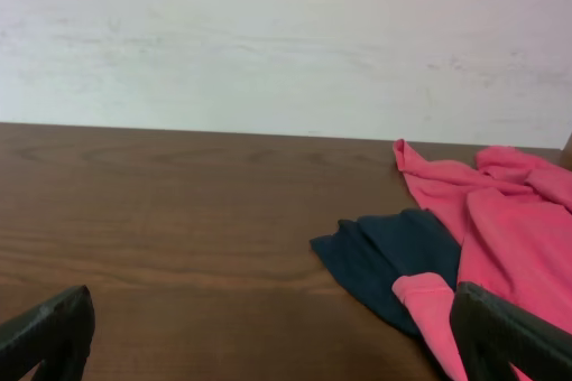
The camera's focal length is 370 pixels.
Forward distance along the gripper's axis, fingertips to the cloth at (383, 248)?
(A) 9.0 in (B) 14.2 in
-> A
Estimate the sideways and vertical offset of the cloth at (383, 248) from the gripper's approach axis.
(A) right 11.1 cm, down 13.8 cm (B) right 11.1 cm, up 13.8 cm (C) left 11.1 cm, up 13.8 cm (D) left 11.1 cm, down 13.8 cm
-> A
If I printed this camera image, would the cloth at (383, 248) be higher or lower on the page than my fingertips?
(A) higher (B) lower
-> A
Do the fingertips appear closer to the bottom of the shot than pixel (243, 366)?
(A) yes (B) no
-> B
